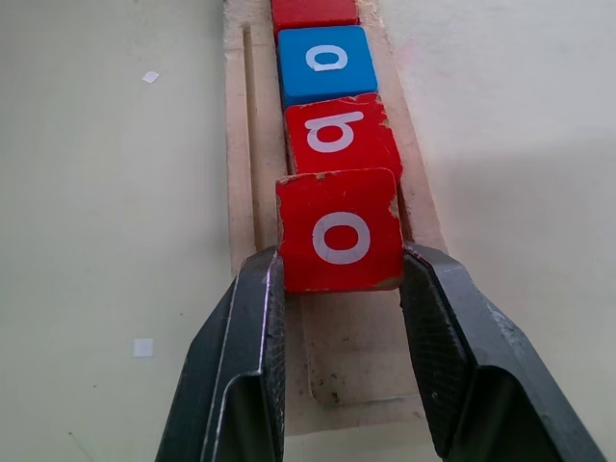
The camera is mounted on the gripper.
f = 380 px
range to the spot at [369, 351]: 93 millimetres
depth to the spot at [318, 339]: 96 millimetres
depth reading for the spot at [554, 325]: 94 millimetres
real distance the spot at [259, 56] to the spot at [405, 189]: 69 millimetres
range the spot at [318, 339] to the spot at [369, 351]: 13 millimetres
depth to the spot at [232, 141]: 116 millimetres
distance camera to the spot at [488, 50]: 139 millimetres
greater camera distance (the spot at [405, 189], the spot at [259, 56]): the spot at [259, 56]
